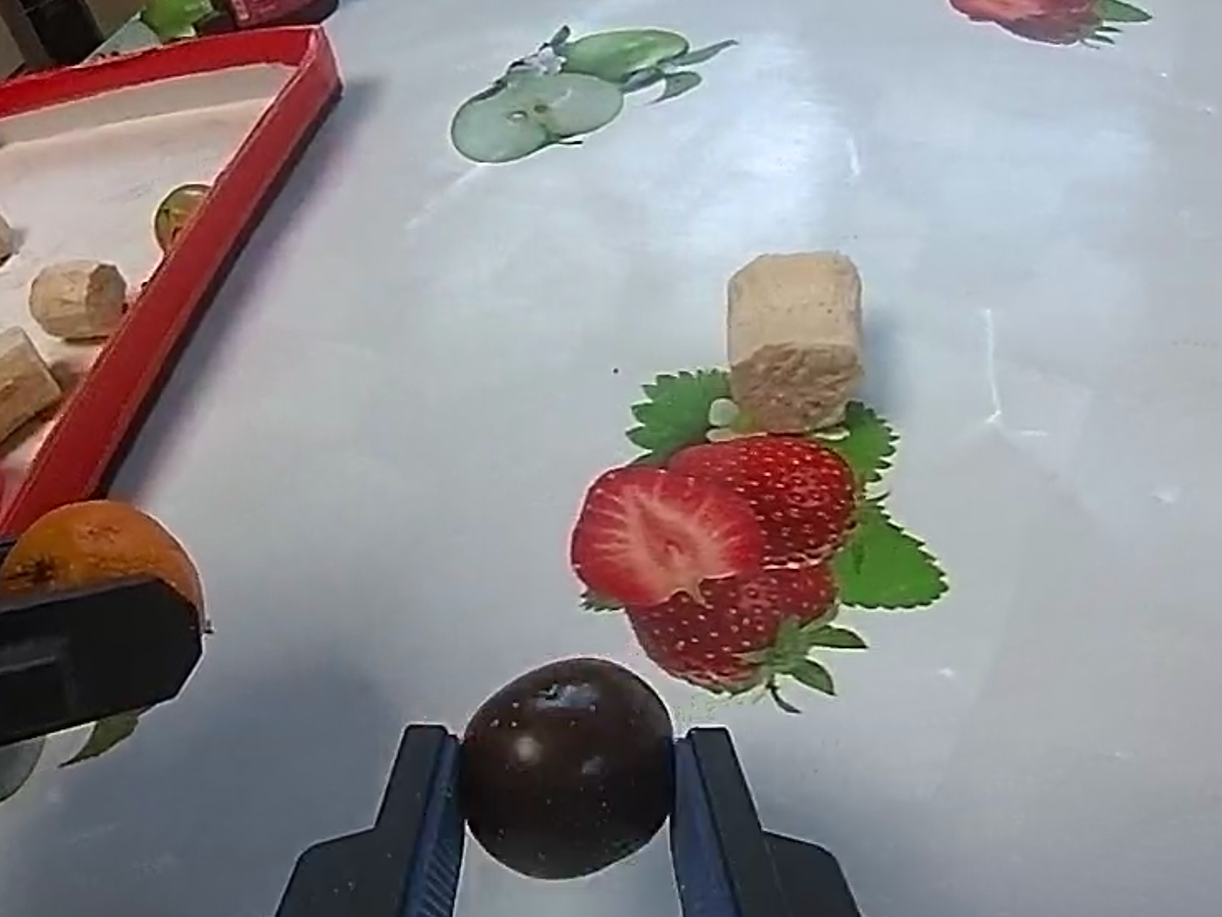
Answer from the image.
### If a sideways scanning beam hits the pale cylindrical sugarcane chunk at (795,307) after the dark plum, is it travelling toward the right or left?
Right

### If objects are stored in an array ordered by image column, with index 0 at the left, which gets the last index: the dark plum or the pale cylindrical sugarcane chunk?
The pale cylindrical sugarcane chunk

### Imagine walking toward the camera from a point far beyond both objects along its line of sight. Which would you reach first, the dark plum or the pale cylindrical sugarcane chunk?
The pale cylindrical sugarcane chunk

